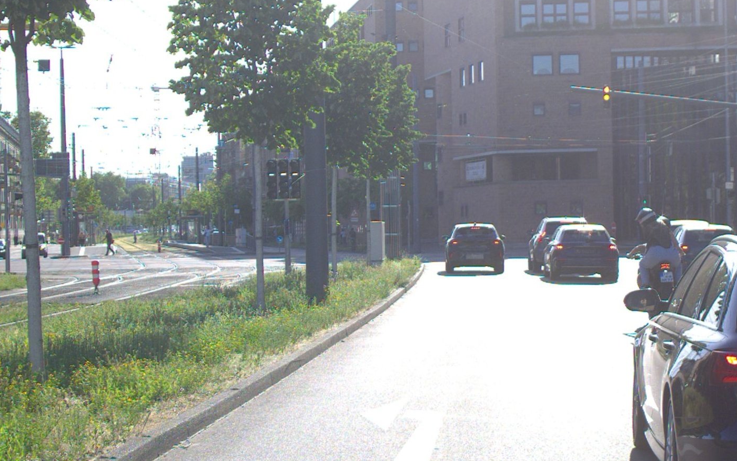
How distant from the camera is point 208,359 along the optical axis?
17455mm

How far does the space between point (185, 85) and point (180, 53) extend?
794mm

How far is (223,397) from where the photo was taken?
14497 mm

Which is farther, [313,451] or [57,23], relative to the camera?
[57,23]

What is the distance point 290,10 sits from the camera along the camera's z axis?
24.8 meters

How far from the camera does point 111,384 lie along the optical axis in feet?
48.2

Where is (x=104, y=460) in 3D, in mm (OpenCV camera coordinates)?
(-1555, 1344, 10605)

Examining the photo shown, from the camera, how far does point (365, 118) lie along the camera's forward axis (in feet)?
119

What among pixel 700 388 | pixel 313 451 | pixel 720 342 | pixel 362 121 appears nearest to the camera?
pixel 700 388

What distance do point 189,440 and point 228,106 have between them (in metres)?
13.4

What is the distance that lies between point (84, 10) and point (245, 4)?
11048 millimetres

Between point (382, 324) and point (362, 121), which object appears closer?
point (382, 324)

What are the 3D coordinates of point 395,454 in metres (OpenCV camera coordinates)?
(0.18, 1.47, 11.86)

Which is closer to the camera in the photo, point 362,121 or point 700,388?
point 700,388

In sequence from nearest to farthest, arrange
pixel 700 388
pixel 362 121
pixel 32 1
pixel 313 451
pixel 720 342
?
pixel 700 388 → pixel 720 342 → pixel 313 451 → pixel 32 1 → pixel 362 121

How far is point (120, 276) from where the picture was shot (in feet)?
146

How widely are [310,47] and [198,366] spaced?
9306mm

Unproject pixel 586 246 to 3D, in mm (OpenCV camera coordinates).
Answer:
(5578, 412, 46107)

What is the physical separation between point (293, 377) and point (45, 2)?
16.1ft

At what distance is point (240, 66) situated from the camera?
25176mm

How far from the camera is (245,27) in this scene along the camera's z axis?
2488 centimetres

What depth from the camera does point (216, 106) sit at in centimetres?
2494

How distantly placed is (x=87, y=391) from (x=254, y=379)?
179 centimetres
